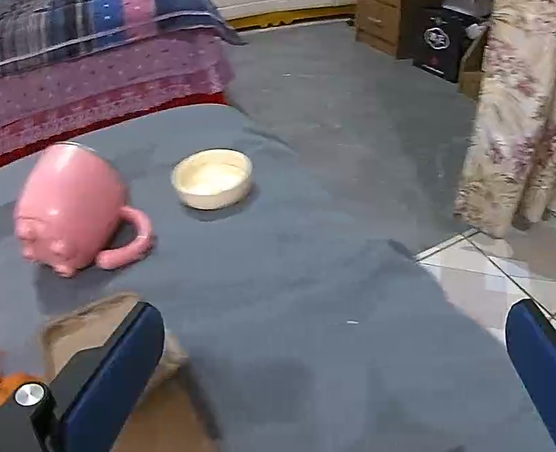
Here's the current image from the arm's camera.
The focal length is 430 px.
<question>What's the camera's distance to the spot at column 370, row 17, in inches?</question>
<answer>Somewhere near 80.0 inches.</answer>
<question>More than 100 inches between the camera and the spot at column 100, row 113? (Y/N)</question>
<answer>N.</answer>
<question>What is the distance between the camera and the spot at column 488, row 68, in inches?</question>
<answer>27.6 inches or so.</answer>
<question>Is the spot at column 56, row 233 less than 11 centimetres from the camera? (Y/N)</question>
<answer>N.</answer>
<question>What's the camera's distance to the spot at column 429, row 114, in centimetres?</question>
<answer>About 149.7 centimetres.</answer>
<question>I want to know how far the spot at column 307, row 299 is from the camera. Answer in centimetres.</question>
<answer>The camera is 25.6 centimetres from the spot at column 307, row 299.</answer>
